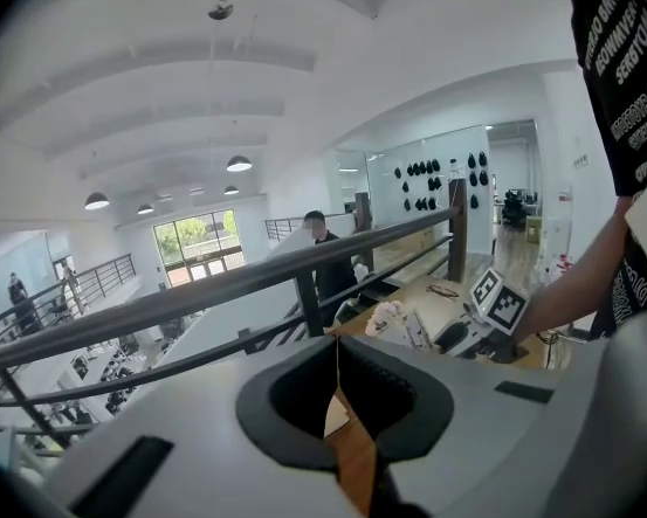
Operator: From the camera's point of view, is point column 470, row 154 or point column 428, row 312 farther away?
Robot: point column 470, row 154
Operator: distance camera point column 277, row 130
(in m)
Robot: 3.9 m
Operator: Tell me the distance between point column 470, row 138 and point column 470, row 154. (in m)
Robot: 0.3 m
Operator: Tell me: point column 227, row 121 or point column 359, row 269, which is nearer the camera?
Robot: point column 359, row 269
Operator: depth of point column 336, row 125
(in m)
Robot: 2.3 m
